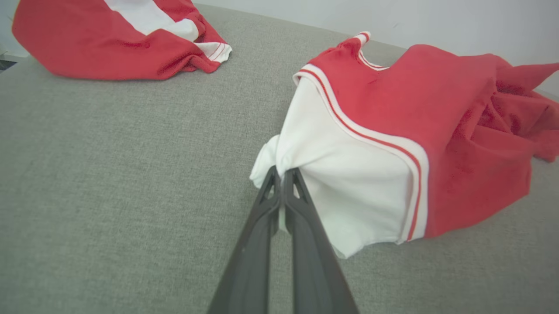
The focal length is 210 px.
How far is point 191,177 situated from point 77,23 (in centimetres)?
20.4

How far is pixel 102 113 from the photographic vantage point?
0.559 feet

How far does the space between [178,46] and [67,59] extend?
105 millimetres

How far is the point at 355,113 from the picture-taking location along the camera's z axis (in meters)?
0.148

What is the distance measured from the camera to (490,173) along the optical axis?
0.149 metres

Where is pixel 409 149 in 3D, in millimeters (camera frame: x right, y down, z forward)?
(77, -10, 124)

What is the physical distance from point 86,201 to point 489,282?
294 millimetres

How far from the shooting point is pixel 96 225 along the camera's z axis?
0.424ft

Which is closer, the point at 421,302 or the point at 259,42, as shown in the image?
the point at 421,302

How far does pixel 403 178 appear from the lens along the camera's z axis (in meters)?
0.122

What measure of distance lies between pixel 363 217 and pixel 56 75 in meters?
0.303

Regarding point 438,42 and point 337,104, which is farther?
point 438,42

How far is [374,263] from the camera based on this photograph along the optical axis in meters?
0.144

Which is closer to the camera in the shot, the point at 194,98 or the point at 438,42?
the point at 194,98

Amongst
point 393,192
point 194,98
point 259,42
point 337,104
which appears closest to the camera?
point 393,192

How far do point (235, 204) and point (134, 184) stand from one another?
0.237ft

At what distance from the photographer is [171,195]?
0.478 feet

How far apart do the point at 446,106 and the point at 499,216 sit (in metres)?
0.119

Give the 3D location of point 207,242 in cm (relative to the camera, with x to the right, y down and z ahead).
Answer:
(-4.7, 4.9, 13.5)

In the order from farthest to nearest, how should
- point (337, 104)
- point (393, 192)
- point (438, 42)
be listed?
point (438, 42)
point (337, 104)
point (393, 192)

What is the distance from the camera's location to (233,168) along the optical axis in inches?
6.40

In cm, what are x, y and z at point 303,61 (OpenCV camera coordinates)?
(2.8, -13.1, 26.0)

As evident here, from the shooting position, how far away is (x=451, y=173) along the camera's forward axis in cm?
15.3
